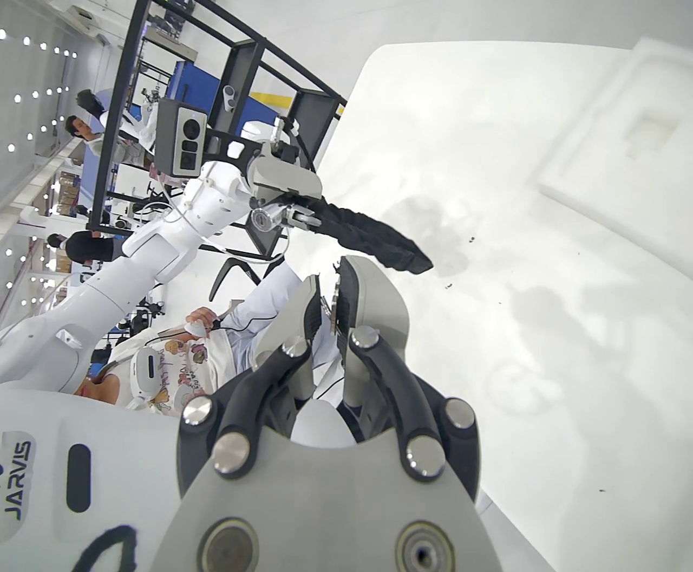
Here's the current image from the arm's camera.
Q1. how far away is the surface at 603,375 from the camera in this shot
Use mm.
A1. It's roughly 278 millimeters from the lens.

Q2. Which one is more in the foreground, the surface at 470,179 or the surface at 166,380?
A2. The surface at 470,179 is the nearer one.

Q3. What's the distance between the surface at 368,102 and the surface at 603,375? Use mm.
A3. Straight line: 680 millimeters.

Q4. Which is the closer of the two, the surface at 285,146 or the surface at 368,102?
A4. Should be the surface at 285,146.

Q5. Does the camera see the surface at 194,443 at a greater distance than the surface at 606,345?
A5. No

